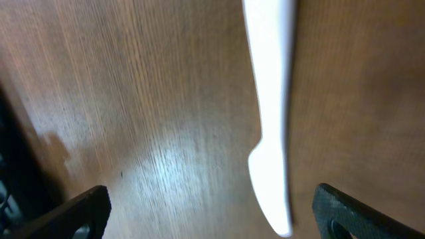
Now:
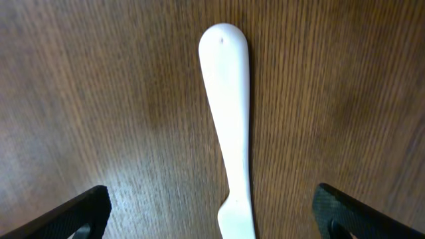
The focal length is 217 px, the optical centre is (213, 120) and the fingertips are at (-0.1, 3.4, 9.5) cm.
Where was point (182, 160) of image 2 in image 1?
[220, 99]
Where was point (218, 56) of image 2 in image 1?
out of view
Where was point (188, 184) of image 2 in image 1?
[224, 124]
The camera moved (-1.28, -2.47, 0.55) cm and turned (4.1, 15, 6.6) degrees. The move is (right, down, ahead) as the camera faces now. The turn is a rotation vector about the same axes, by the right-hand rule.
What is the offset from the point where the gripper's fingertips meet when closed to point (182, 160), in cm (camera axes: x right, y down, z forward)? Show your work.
In image 1: (220, 99)
Lens distortion: small
Corrected for the turn = (220, 99) rotated by (-4.1, -15, -6.6) degrees = (161, 117)
Disparity in y = 117 - 160 = -43 px
Pixels from centre = 117 - 120 = -3 px
Depth = (focal length * move down - pixels from centre * move ahead) / disparity = (217 * (-2.47) - (-3) * 0.55) / (-43) = (-535.99 - (-1.65)) / (-43) = -534.34 / (-43) = 12.4 cm
Right of the camera = (x - centre x) * depth / focal length = (182 - 213) * 12.4 / 217 = -1.8 cm
Down from the camera = (y - centre y) * depth / focal length = (160 - 120) * 12.4 / 217 = 2.3 cm
Offset = (right, down, depth) - fingertips = (-1.8, 2.3, 12.4) - (-0.1, 3.4, 9.5) = (-1.7, -1.1, 2.9) cm
Between the fingers? no
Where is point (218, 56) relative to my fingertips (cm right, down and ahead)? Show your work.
In image 1: out of view, so can't triangulate
Depth ≈ 9.5 cm
Right of the camera = (x - centre x) * depth / focal length = (218 - 213) * 9.5 / 217 = 0.2 cm
Down from the camera = (y - centre y) * depth / focal length = (56 - 120) * 9.5 / 217 = -2.8 cm
Offset = (right, down, depth) - fingertips = (0.2, -2.8, 9.5) - (-0.1, 3.4, 9.5) = (0.3, -6.2, 0.0) cm
Between the fingers? no
